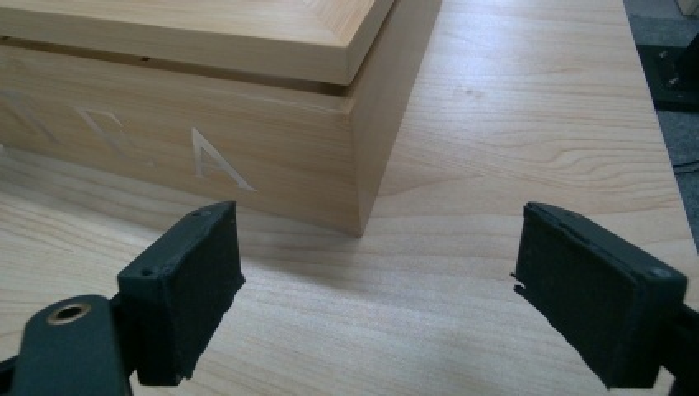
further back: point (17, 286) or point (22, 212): point (22, 212)
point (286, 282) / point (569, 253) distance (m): 0.110
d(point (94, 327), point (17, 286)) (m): 0.156
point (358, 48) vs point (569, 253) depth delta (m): 0.026
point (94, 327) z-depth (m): 0.056
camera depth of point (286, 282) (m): 0.154
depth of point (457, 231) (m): 0.162
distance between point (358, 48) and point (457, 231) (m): 0.095
